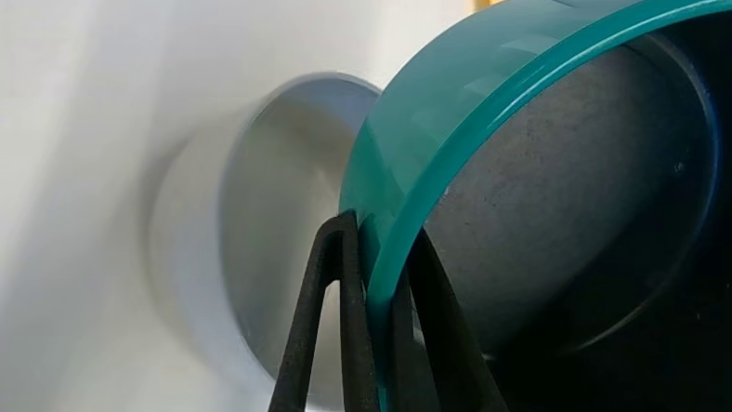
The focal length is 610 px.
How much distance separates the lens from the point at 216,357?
0.257 m

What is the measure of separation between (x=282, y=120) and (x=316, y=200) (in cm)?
4.7

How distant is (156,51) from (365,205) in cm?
18.8

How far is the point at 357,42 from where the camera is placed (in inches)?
14.66

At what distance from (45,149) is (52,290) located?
0.166ft

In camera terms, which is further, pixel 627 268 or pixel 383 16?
pixel 383 16

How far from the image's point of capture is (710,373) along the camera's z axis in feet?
0.431

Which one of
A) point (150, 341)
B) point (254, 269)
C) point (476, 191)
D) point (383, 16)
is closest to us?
point (476, 191)

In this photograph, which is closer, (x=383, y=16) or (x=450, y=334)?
(x=450, y=334)

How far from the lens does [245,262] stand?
28.2 cm

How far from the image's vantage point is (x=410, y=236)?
83mm

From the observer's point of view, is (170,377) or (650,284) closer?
(650,284)

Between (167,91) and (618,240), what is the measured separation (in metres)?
0.189

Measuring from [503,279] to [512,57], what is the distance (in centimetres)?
7.3

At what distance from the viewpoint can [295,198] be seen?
0.314 m

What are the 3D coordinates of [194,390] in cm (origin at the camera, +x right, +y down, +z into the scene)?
(-7.4, 7.9, 25.0)

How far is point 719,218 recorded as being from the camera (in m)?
0.140

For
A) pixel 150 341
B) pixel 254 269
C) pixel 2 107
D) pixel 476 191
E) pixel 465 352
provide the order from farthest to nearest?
pixel 254 269 → pixel 150 341 → pixel 2 107 → pixel 476 191 → pixel 465 352

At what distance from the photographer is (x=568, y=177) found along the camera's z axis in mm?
137

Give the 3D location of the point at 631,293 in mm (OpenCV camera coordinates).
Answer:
(62, 21, 147)

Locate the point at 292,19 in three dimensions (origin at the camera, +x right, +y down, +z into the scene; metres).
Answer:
(-0.040, -0.098, 0.326)

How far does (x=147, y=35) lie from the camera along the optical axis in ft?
0.821

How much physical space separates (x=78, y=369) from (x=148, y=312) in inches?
1.41
